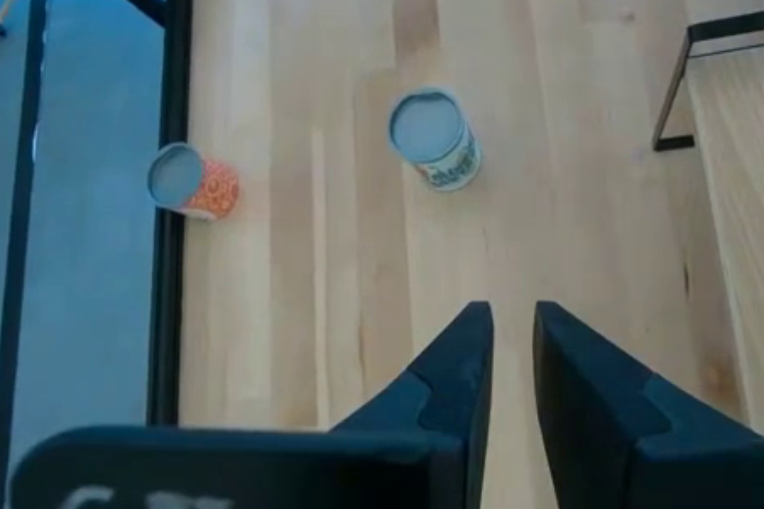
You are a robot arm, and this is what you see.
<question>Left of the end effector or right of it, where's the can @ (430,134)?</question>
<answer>Left.</answer>
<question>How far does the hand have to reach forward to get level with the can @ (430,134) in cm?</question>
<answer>35.0 centimetres.</answer>
